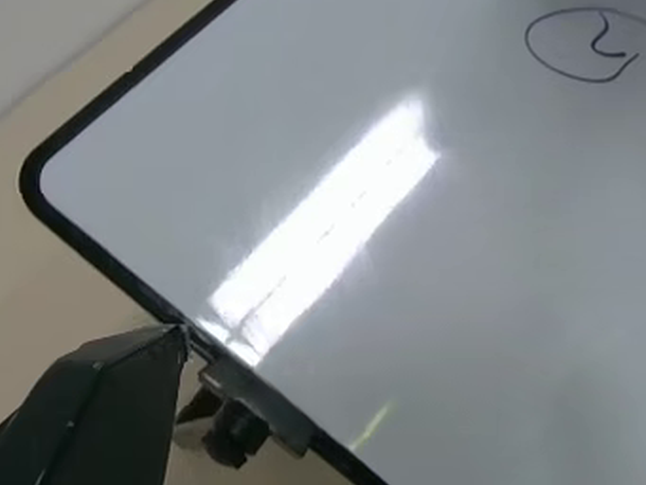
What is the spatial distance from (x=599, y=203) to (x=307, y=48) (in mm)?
98

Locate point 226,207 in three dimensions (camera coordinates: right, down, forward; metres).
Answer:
(-0.025, -0.009, 0.196)

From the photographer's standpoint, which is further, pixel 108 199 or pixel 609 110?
pixel 609 110

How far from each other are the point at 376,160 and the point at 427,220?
0.022 metres

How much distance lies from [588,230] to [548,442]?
6.5cm

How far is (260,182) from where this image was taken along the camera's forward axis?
0.200 meters

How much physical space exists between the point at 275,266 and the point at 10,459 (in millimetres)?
130

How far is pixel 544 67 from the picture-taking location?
23.5cm

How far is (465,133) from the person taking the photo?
0.720 ft

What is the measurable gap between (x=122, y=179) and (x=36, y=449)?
0.132m

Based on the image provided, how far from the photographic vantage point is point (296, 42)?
0.215m

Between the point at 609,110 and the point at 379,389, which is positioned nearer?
the point at 379,389

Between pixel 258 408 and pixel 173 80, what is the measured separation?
0.292 feet

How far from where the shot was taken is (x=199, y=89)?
0.667 ft

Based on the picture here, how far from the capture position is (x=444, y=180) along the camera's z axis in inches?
8.37

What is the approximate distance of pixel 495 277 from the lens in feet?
0.675

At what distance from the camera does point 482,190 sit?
214mm

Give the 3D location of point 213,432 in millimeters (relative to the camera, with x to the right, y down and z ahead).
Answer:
(-26, 45, 175)

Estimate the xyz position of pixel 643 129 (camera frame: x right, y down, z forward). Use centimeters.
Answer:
(10.2, -3.6, 23.4)

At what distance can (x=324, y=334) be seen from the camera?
0.191m
